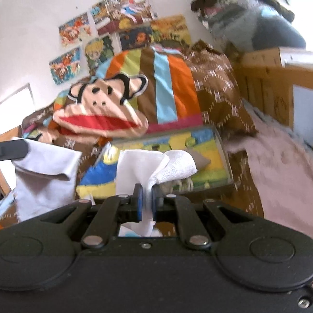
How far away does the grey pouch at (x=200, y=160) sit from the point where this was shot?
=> 454 millimetres from the camera.
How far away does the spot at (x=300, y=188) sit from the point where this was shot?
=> 272 millimetres from the camera.
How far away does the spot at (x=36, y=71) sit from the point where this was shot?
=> 1499 millimetres from the camera.
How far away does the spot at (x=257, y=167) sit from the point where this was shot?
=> 392 millimetres from the camera.
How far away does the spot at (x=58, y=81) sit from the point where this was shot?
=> 1532 millimetres from the camera.
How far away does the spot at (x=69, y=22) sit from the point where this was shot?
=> 1243 millimetres from the camera.
